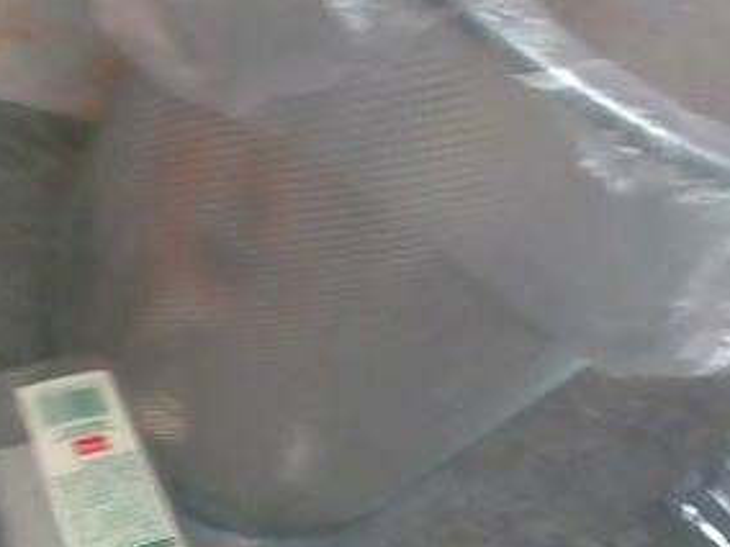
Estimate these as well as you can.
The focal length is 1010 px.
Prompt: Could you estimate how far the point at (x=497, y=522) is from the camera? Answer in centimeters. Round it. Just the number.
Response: 53

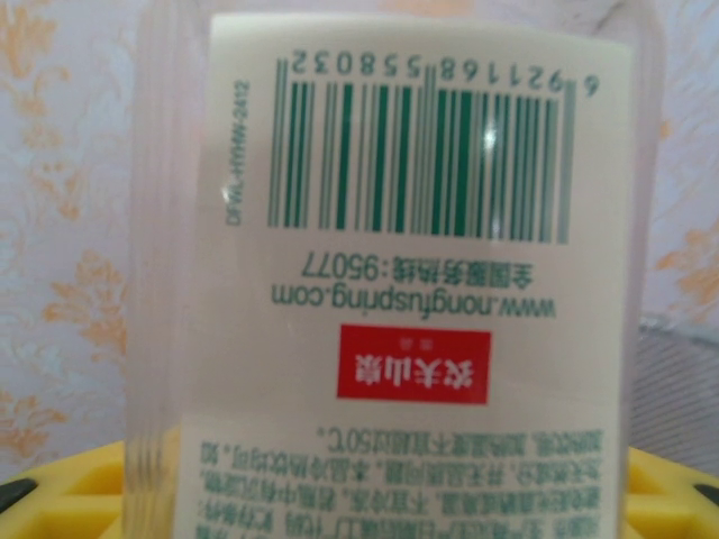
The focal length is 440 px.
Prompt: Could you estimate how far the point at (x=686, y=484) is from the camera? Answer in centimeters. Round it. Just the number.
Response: 6

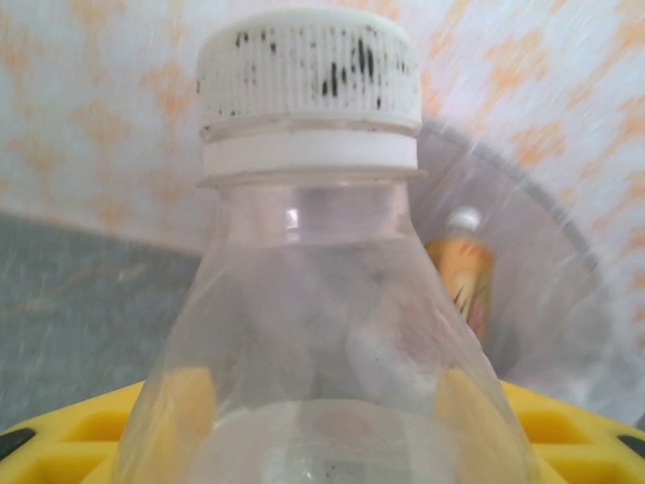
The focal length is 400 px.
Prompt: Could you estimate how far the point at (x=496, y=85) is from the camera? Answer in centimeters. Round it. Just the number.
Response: 35

